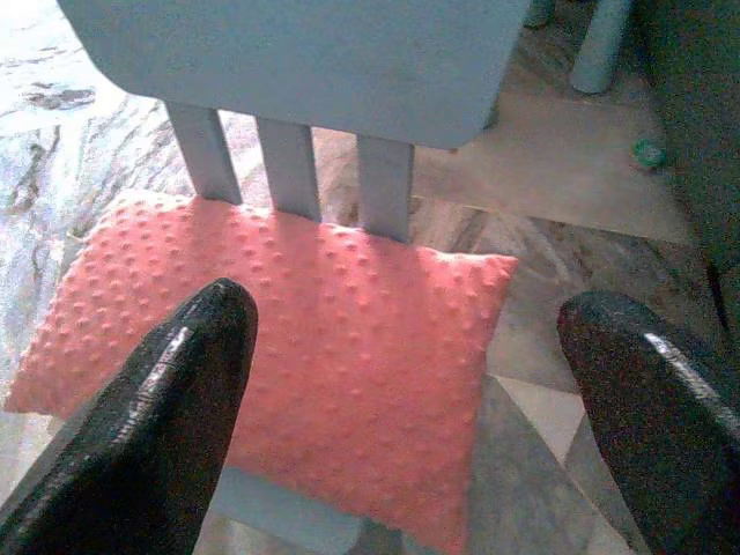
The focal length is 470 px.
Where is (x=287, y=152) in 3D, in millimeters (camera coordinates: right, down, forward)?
(-73, -110, 412)

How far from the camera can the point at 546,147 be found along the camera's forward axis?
92.7cm

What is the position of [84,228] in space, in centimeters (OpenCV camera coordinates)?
(-58.3, -10.1, 95.6)

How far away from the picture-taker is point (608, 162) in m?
0.897

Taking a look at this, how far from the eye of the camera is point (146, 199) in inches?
19.46

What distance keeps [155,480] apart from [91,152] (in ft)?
3.949

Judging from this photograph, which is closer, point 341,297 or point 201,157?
point 341,297

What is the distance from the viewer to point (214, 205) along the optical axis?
1.531 ft

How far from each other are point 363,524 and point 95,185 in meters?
0.942

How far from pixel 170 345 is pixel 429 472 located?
0.312 meters

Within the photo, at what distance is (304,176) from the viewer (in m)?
0.427

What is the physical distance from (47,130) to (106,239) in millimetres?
875

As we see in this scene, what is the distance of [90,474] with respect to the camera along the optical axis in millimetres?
57

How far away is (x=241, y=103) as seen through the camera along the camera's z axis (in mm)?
379

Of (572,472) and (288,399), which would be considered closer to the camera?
(288,399)

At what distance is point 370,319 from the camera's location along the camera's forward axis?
374 millimetres

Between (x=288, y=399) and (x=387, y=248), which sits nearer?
(x=288, y=399)

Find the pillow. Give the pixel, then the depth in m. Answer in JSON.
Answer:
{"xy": [302, 325], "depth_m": 0.374}
